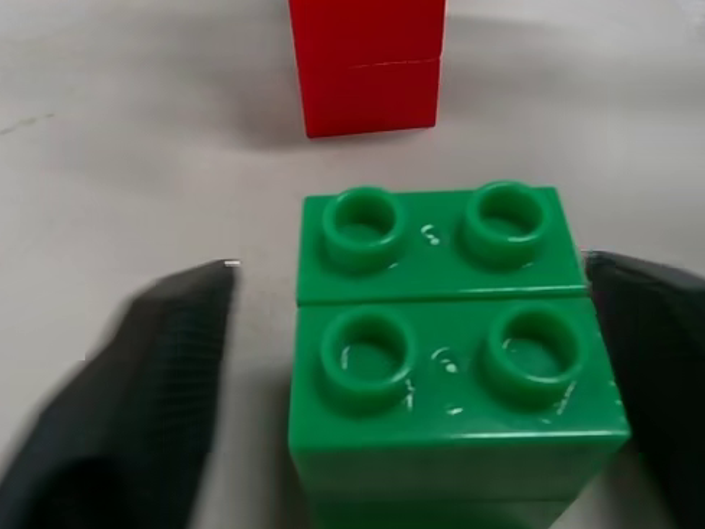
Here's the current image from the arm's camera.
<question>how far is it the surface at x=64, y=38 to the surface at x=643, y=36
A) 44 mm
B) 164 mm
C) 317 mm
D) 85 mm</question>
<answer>B</answer>
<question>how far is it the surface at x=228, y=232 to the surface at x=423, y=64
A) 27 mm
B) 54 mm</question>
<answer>B</answer>
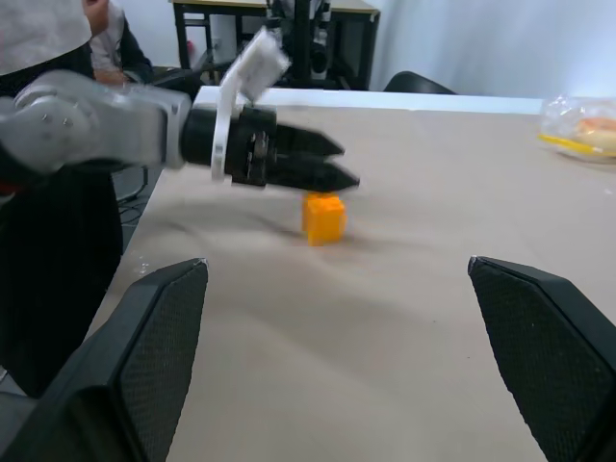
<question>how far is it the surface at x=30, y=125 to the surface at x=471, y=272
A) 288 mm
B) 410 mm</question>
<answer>A</answer>
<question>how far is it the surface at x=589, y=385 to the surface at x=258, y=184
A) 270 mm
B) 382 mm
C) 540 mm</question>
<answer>A</answer>
